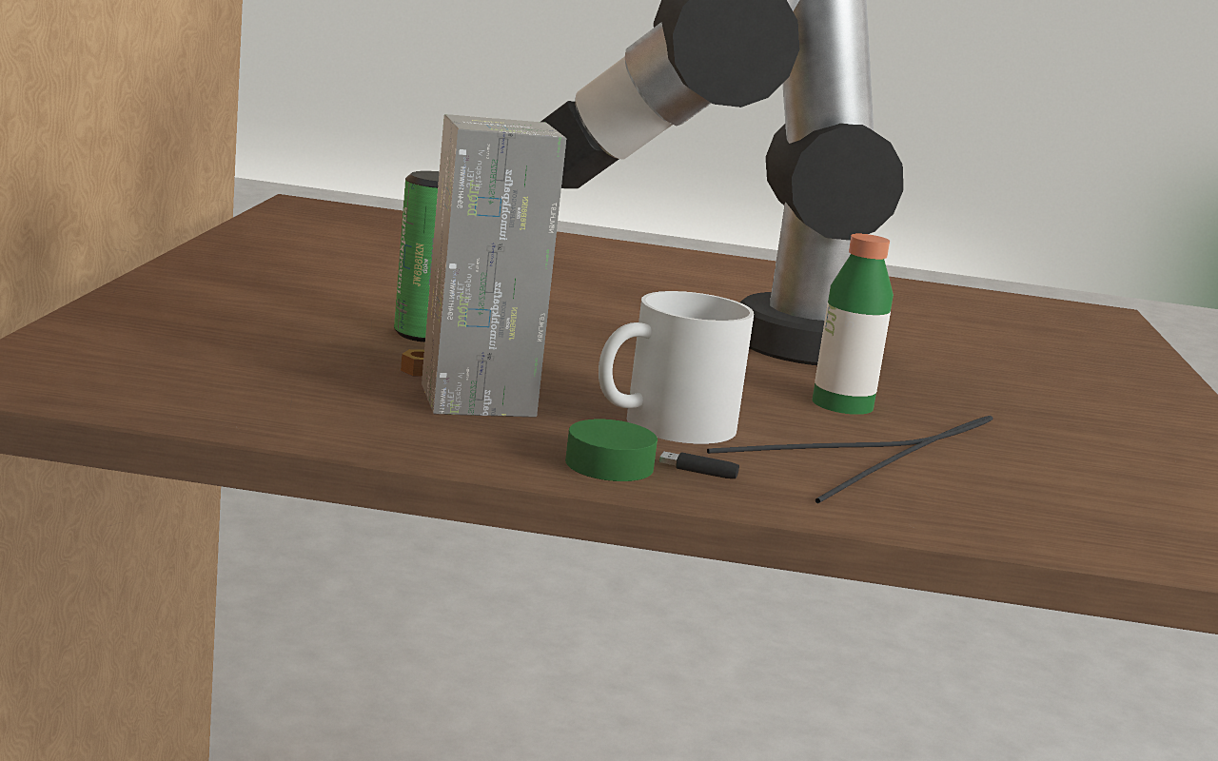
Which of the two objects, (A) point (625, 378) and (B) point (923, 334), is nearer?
(A) point (625, 378)

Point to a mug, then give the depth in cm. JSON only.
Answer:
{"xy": [683, 366], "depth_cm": 107.5}

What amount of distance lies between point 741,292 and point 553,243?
52.4cm

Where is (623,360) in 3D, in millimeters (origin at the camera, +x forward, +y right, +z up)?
(1276, 12, 17)

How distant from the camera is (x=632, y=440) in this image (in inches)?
39.87

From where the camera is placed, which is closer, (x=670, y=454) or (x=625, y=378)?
(x=670, y=454)

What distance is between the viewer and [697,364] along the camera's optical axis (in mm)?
1074

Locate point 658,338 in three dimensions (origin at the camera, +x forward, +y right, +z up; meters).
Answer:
(1.079, 0.035, 0.030)

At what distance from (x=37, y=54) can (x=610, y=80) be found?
0.472 metres

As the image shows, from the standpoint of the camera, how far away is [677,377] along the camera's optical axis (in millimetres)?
1078

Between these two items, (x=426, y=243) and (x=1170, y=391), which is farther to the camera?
(x=1170, y=391)

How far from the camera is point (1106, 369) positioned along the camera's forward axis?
143.2 centimetres

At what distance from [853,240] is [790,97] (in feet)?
0.600

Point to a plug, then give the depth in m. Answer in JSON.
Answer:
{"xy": [701, 464], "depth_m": 1.029}

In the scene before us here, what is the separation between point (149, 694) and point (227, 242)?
56.5 centimetres

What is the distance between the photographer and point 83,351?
1.132 metres

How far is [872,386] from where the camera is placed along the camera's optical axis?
3.950ft

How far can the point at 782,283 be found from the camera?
1.348 metres

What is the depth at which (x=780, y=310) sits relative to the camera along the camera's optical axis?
1353 millimetres
